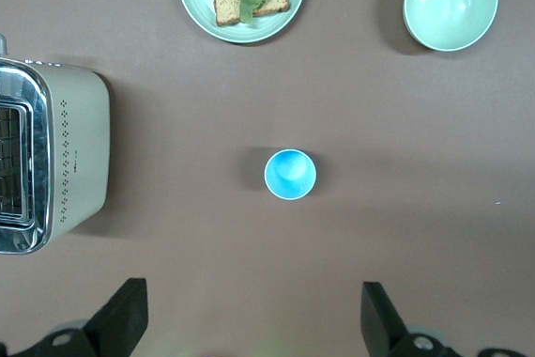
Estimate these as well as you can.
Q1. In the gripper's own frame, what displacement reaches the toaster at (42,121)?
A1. left: 279 millimeters / up: 89 millimeters / forward: 287 millimeters

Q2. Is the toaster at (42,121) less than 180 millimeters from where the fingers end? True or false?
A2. false

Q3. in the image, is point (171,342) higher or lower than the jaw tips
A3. lower

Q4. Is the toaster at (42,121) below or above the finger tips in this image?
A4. above

